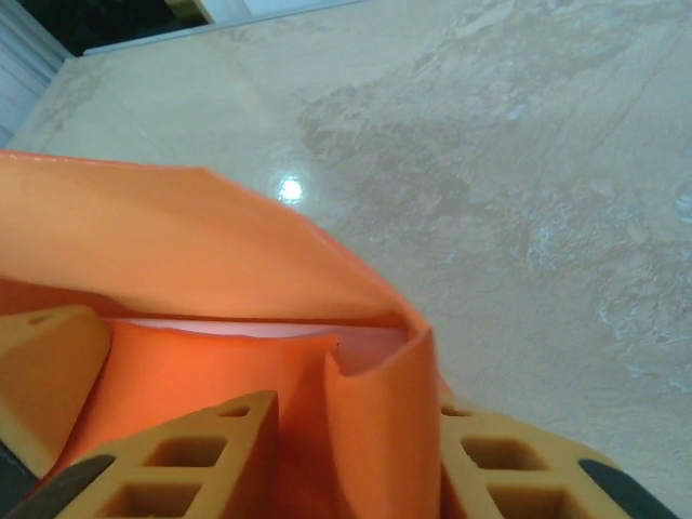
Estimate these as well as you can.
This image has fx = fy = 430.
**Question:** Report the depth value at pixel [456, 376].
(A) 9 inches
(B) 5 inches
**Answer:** (A)

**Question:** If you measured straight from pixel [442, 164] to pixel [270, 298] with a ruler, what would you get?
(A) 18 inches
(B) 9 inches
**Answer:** (B)

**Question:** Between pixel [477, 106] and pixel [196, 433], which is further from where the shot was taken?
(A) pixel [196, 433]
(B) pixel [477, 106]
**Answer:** (B)

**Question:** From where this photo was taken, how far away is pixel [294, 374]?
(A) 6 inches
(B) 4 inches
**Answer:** (B)

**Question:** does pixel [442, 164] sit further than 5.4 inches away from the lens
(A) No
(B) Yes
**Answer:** (B)

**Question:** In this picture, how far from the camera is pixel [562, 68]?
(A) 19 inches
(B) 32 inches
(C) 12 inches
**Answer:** (C)

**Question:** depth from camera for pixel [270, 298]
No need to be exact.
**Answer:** 4 inches

